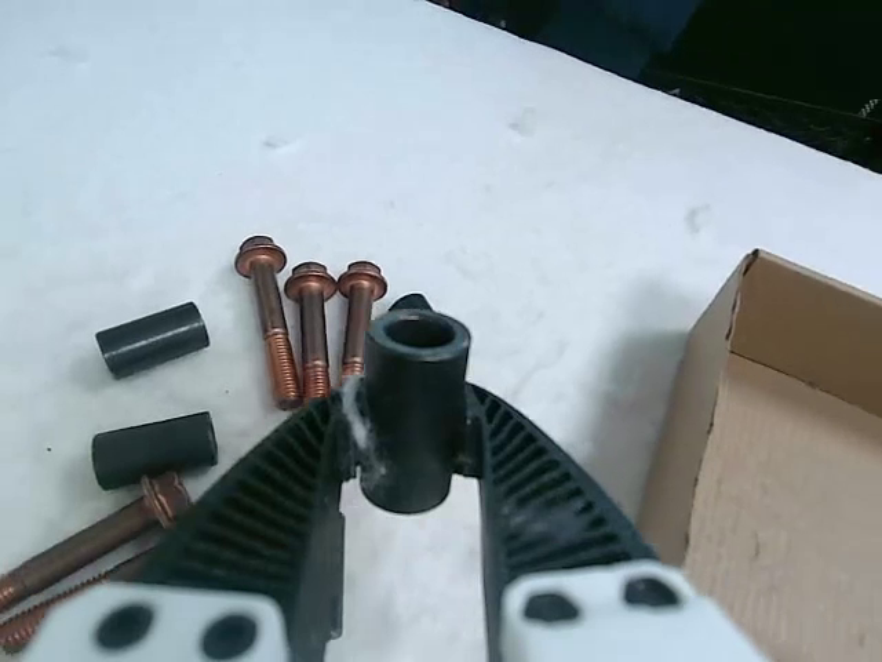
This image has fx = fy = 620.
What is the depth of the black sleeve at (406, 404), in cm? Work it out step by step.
Real span ≈ 2.2 cm
Edges: (361, 402), (467, 407)
Span in pixels = √((467 - 361)² + (407 - 402)²) = 106 px
Distance from the camera = focal length · real span / span in pixels = 620 · 2.2 / 106 = 12.9 cm
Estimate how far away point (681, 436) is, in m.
0.22
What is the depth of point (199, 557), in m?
0.09
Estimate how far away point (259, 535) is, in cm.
9.2
